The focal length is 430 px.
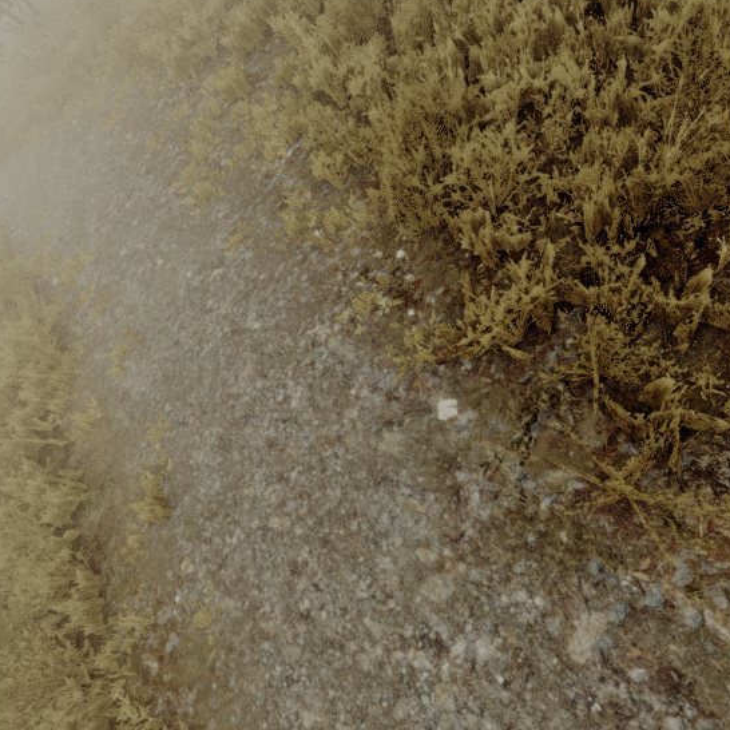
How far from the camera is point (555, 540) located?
232 centimetres

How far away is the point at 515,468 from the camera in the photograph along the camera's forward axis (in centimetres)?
256

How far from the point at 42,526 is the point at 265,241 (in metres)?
4.03

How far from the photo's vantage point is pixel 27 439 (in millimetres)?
4984

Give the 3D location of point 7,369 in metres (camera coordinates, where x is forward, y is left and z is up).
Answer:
(5.67, 4.89, -0.07)

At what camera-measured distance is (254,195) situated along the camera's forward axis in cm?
500

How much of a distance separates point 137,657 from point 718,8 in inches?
231

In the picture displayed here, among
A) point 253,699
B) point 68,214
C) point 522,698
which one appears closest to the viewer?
point 522,698

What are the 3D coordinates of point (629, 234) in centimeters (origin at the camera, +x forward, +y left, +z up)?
(280, -166, 81)

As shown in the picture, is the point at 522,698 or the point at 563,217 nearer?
the point at 522,698

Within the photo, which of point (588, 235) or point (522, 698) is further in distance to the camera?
point (588, 235)

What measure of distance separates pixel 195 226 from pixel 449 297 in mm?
3694

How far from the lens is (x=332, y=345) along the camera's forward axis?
3598 millimetres

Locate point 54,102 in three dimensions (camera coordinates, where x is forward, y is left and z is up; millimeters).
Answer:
(10970, 7905, 6639)

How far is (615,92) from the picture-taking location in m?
2.88

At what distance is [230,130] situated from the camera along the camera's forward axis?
5.88 meters

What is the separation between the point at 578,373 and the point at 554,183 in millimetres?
1401

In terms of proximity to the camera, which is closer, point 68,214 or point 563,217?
point 563,217

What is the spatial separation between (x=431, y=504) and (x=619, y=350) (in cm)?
138

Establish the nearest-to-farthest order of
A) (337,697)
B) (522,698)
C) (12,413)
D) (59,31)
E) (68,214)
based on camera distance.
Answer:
1. (522,698)
2. (337,697)
3. (12,413)
4. (68,214)
5. (59,31)

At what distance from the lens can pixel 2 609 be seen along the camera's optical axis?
4.34 meters

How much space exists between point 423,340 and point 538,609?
1.83 metres

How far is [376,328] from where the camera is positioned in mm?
3452
